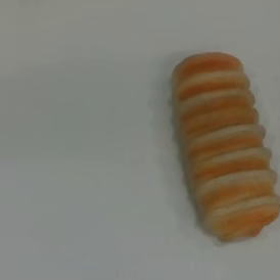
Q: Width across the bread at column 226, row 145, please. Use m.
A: about 0.064 meters
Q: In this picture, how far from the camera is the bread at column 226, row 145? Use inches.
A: about 18.1 inches
